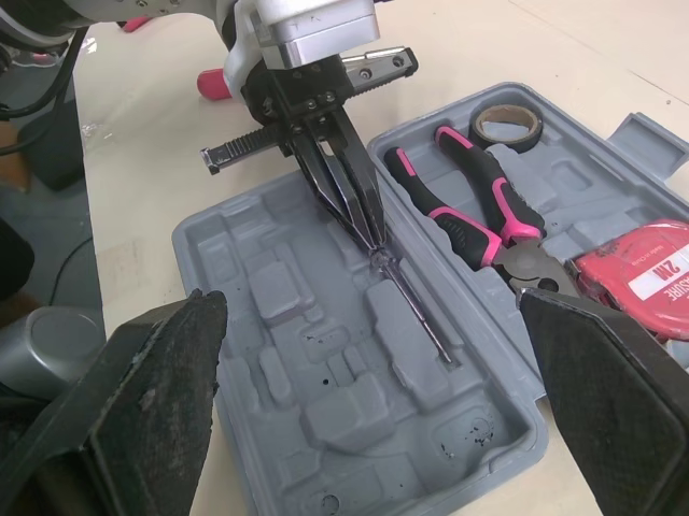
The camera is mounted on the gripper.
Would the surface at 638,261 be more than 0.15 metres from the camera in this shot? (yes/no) yes
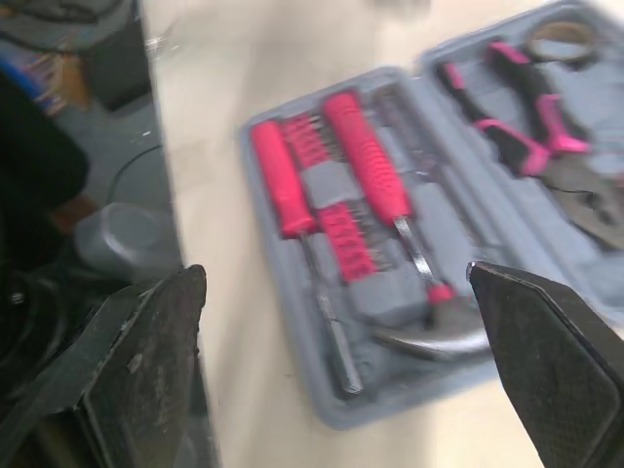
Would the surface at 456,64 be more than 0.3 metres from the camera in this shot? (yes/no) no
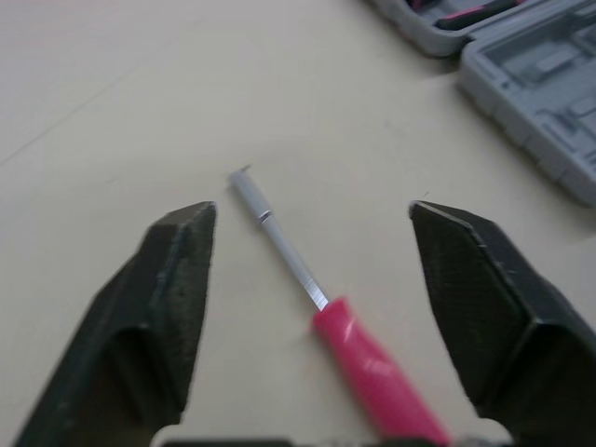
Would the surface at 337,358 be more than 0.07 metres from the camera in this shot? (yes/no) yes
